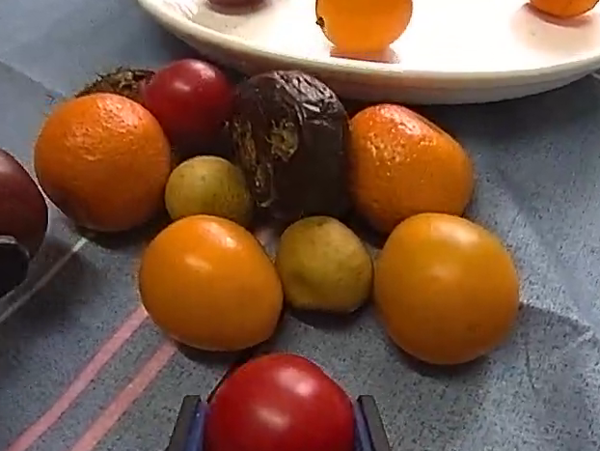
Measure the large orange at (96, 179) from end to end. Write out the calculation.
Actual size ≈ 4.2 cm
Endpoints: (85, 228), (117, 94)
Size in the image = √((117 - 85)² + (228 - 94)²) = 138 px
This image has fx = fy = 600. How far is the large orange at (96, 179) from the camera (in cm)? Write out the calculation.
Depth = focal length · actual size / size in the image = 600 · 4.2 / 138 = 18.3 cm
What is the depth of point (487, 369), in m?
0.153
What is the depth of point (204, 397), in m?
0.156
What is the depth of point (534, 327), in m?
0.152
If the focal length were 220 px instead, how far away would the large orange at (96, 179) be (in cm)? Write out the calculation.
Depth = focal length · actual size / size in the image = 220 · 4.2 / 138 = 6.7 cm
